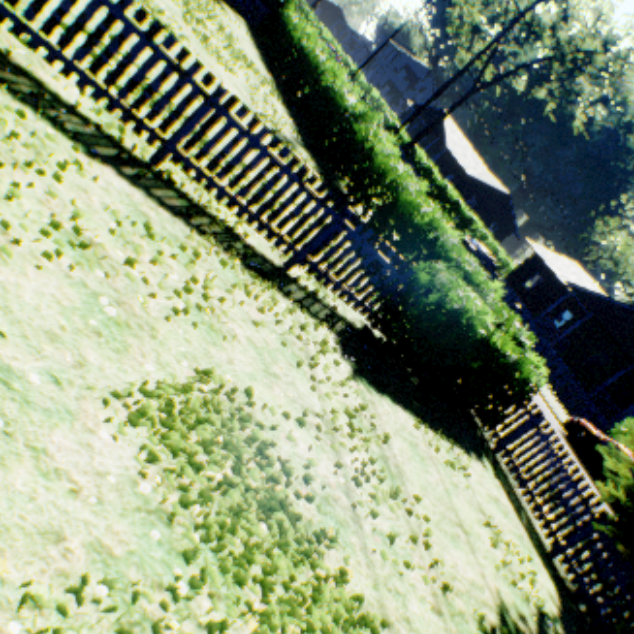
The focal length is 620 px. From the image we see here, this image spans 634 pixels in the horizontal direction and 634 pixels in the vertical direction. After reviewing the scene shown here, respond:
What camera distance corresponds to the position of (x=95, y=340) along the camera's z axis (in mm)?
4966

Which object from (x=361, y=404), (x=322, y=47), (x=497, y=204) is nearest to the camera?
(x=361, y=404)

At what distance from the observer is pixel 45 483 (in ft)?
12.0

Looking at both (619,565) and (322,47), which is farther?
(322,47)

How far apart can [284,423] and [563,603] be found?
6.42m

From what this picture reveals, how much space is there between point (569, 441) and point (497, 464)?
42.7 feet

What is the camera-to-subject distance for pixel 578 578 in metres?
10.2

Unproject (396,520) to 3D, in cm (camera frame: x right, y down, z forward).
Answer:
(93, 233, 685)

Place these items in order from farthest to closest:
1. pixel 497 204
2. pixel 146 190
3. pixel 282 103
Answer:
1. pixel 497 204
2. pixel 282 103
3. pixel 146 190

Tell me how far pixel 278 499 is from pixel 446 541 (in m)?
3.27

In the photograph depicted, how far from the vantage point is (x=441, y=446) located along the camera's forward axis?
32.1 ft

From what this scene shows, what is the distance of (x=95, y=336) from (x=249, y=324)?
2562 millimetres

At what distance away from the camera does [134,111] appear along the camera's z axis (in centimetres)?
807

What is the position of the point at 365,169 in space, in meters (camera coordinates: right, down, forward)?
(1.55, -4.32, 18.77)

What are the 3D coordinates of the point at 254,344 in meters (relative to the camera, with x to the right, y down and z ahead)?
(-0.67, 0.33, 7.15)

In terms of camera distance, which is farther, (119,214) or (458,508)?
(458,508)

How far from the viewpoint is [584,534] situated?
1052 cm

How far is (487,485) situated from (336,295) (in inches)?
170

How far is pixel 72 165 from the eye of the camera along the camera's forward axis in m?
6.70

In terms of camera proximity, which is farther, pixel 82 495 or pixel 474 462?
pixel 474 462

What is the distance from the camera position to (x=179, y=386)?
17.5 feet

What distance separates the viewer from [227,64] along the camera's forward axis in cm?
1850

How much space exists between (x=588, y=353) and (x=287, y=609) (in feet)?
146
